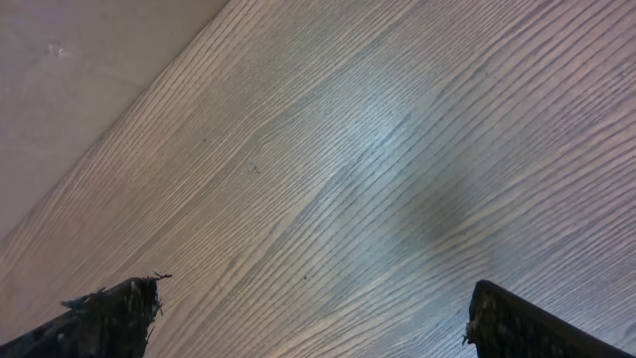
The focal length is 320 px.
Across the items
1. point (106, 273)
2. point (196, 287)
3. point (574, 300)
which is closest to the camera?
point (574, 300)

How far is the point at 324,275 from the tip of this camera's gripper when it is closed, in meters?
0.288

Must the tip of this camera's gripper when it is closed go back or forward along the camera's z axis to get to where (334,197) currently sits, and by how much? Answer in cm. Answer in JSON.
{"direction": "forward", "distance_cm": 27.4}

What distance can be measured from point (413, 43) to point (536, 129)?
5.95 inches

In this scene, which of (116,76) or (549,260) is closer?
(549,260)

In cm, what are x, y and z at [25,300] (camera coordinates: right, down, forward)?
(-44.7, 19.1, 49.4)

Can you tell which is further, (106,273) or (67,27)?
(106,273)

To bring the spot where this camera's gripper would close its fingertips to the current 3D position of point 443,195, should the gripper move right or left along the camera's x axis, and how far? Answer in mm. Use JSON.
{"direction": "right", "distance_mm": 135}

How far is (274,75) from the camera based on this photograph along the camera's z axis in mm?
387

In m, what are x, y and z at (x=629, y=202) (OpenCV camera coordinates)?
(0.291, 0.024, 0.296)

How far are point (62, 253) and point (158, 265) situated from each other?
172 millimetres

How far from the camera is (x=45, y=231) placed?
48.4cm

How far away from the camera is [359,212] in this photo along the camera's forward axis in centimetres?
36.1

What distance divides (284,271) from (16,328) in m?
0.460

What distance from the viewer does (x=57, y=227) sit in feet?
1.566

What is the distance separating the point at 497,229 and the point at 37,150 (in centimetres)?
55.3

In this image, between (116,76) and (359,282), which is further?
(116,76)

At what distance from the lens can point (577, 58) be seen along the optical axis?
1.004ft

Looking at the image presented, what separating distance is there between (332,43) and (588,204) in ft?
1.008

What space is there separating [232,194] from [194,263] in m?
0.105

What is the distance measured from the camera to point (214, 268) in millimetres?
409

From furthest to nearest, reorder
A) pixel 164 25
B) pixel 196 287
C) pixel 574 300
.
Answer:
pixel 196 287 > pixel 164 25 > pixel 574 300

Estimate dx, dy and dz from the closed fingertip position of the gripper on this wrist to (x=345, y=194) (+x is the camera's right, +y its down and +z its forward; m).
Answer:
(0.034, -0.015, 0.270)

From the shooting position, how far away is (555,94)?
12.25 inches

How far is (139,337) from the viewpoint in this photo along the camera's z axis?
0.284 feet

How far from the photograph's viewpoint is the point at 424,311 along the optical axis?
0.343 m

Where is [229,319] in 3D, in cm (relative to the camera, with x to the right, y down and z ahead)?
(-10.8, 17.9, 40.3)
